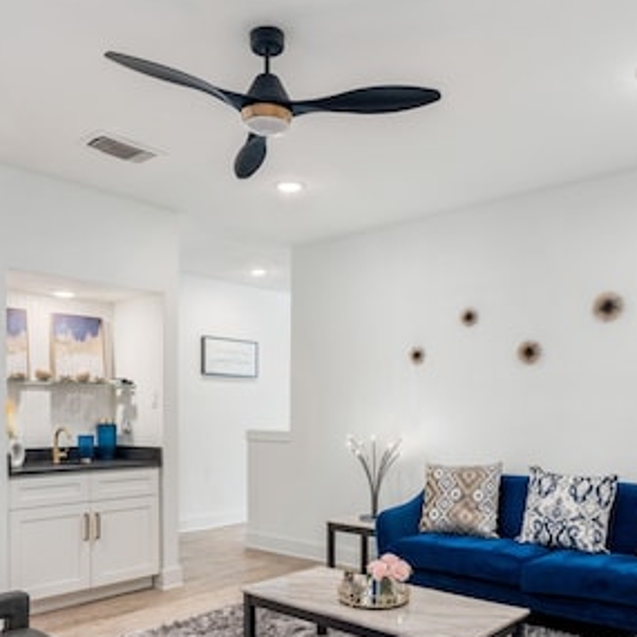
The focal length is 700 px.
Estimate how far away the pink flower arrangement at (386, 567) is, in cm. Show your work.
Endpoints: (367, 565), (411, 570)
True span ≈ 19.5 cm
Span in the image = √((411 − 367)² + (570 − 565)²) = 44 px
Distance = focal length × true span ÷ span in the image = 700 × 19.5 ÷ 44 = 310.2 cm
